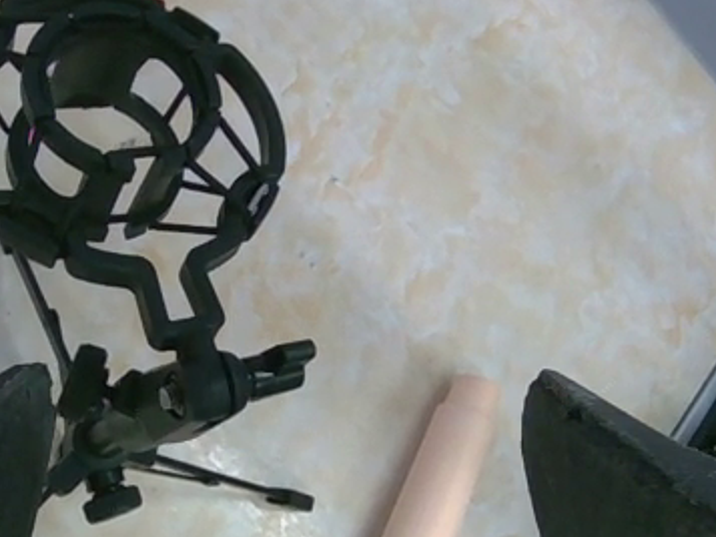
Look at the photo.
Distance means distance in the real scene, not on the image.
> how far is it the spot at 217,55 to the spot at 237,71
0.9 cm
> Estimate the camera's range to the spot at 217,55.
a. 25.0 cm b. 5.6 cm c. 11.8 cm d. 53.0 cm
a
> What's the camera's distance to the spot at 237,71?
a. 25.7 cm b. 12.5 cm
a
